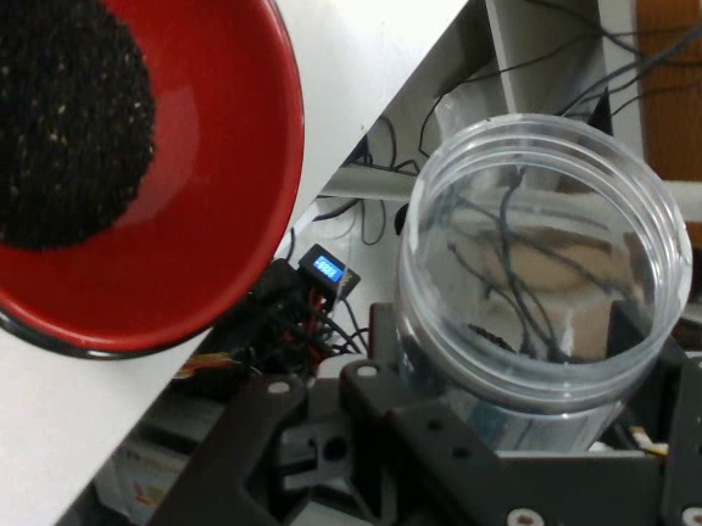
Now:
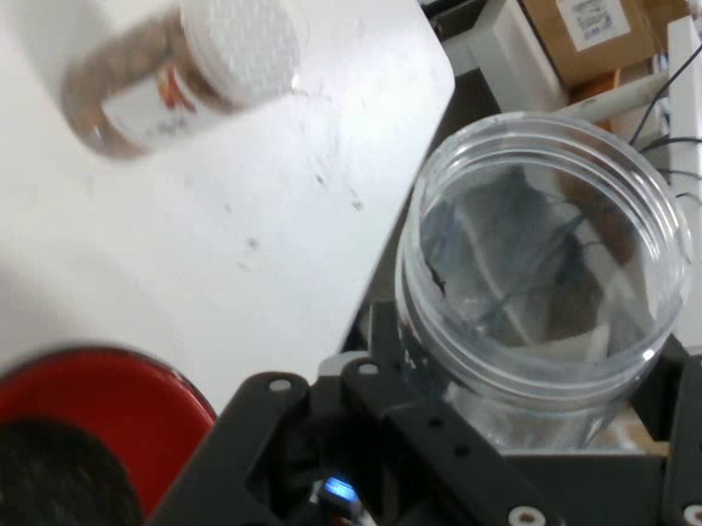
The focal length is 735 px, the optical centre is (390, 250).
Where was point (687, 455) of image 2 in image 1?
on the gripper
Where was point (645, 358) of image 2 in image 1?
moved
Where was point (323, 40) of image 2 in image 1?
out of view
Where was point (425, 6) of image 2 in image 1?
out of view
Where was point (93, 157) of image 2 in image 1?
out of view
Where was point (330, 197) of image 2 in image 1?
out of view
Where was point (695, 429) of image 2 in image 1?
on the gripper
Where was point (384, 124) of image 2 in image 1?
out of view
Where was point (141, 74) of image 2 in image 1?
out of view
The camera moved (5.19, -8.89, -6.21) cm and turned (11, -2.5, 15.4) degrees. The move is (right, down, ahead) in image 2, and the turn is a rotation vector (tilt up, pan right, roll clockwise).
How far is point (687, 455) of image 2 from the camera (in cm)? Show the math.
Match in image 1: it moves with the camera, so can't triangulate
Depth by eye ≈ 11.1 cm
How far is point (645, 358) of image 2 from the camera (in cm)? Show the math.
Match in image 1: it moved, so can't triangulate
Depth by eye ≈ 15.4 cm
